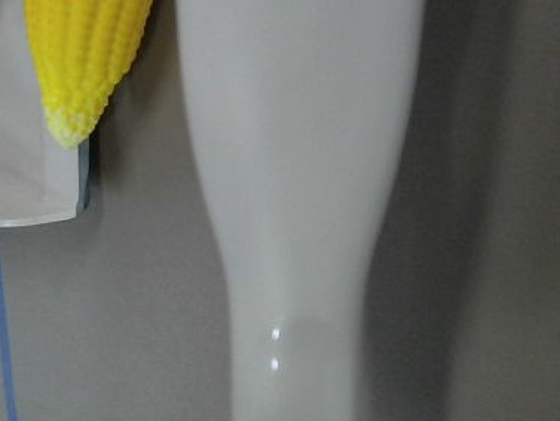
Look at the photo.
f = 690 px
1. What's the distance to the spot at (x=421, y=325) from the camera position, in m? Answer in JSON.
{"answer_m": 0.195}
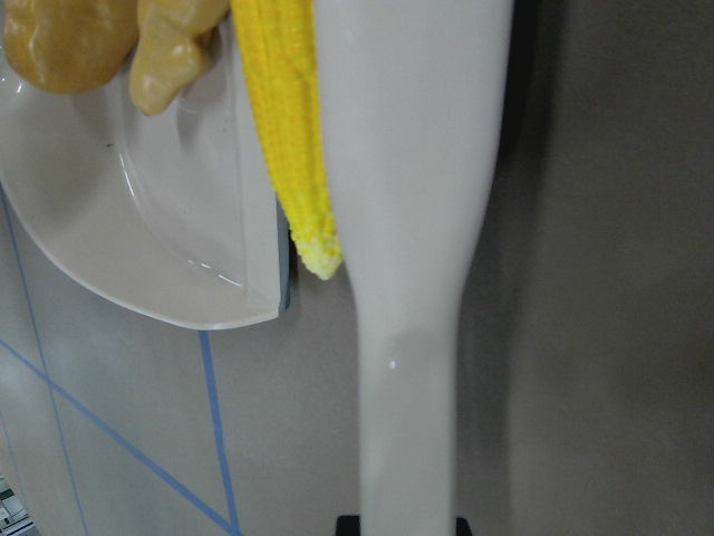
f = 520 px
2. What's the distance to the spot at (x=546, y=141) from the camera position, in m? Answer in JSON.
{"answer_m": 0.144}
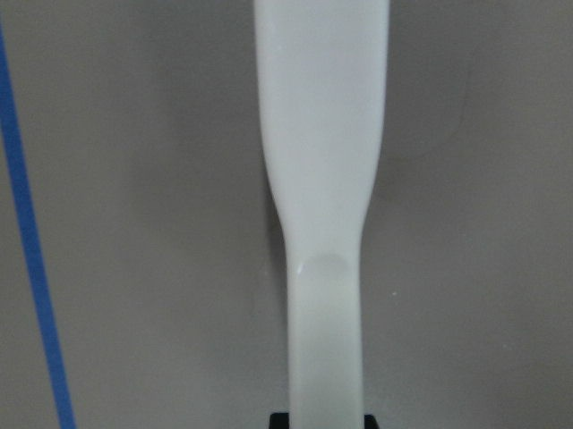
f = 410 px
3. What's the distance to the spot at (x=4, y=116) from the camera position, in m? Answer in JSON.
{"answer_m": 0.216}
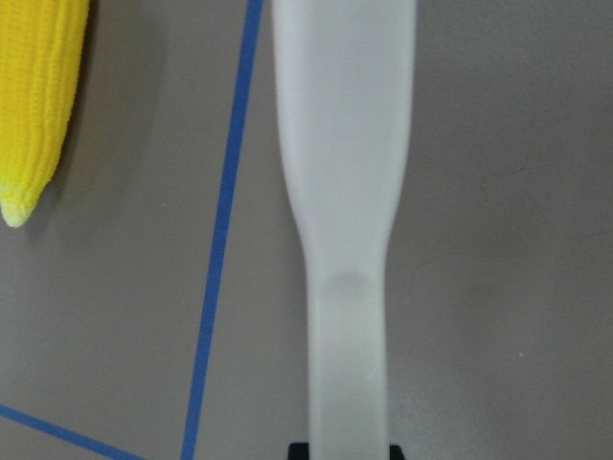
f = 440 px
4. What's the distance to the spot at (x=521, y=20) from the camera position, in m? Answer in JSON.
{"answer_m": 0.238}
